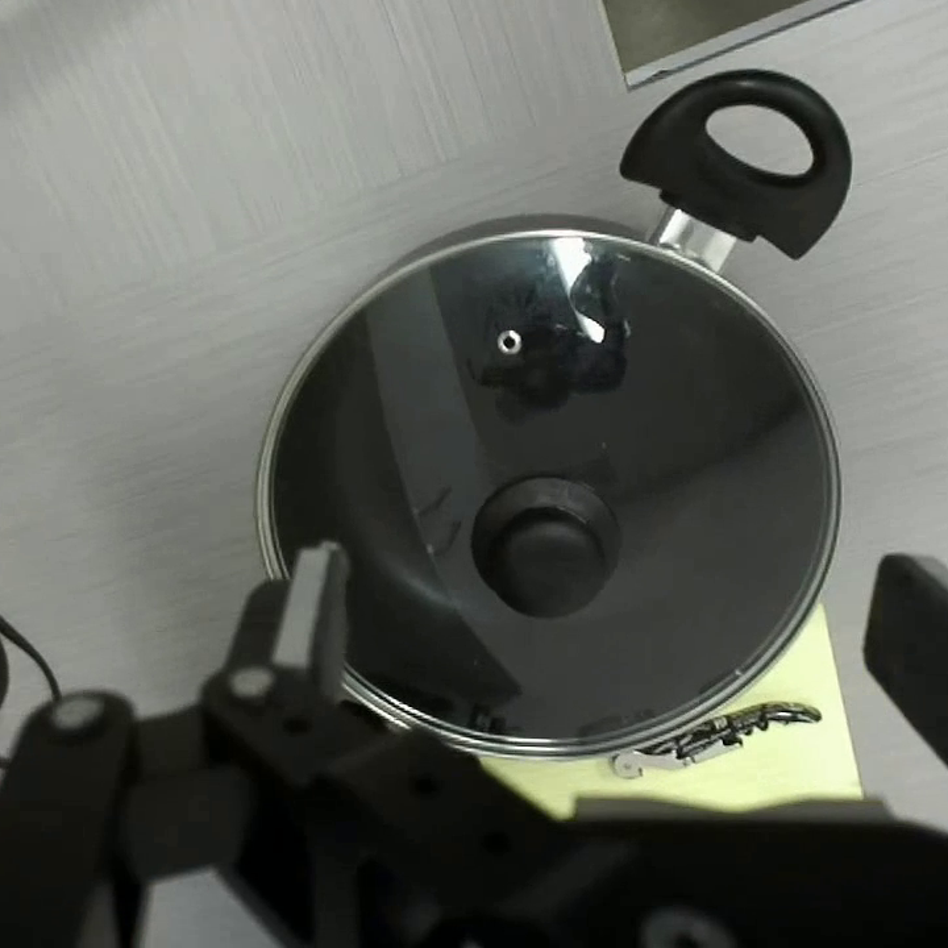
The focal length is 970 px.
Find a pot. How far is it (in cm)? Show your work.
Position in the image: (552, 443)
Endpoints: (480, 226), (756, 676)
Span in the image = √((756 − 480)² + (676 − 226)²) = 528 px
Actual span ≈ 23.5 cm
Depth = focal length × actual span ÷ span in the image = 970 × 23.5 ÷ 528 = 43.2 cm
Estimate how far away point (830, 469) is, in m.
0.40
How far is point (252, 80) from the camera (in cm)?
47.2
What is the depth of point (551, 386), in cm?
44.7
